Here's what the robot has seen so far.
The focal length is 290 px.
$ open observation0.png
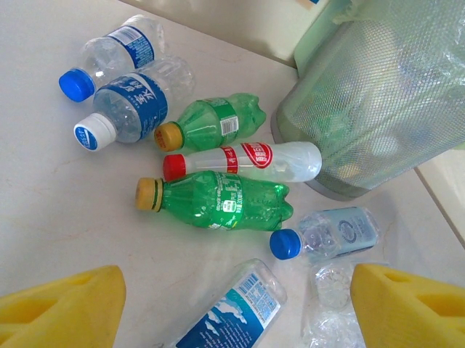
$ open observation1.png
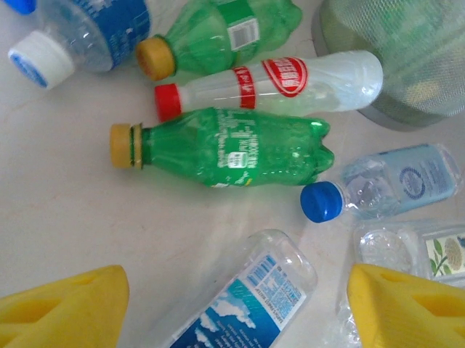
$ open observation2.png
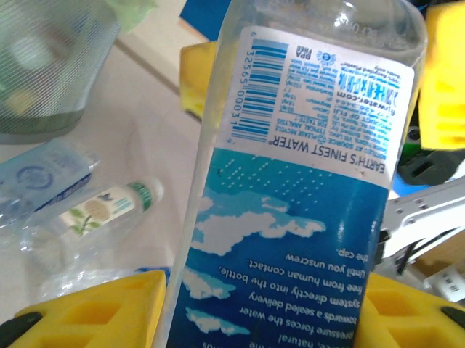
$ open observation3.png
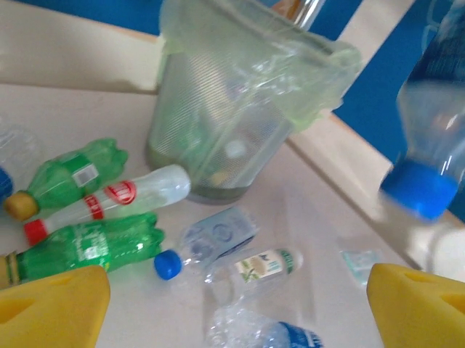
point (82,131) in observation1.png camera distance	211 mm
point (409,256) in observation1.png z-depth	213 mm
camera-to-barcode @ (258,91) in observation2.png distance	62 mm
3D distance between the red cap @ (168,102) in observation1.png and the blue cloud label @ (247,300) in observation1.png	147 mm
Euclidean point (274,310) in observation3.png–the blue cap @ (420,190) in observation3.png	313 mm
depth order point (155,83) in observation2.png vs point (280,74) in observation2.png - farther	point (155,83) in observation2.png
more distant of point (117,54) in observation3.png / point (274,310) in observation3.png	point (117,54) in observation3.png
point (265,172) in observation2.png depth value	61 mm
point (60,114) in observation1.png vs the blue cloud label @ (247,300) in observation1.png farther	point (60,114) in observation1.png
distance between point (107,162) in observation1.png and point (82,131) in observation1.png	30 mm
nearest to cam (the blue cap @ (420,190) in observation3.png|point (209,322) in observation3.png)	the blue cap @ (420,190) in observation3.png
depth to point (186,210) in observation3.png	455 mm
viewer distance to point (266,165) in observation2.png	61 mm
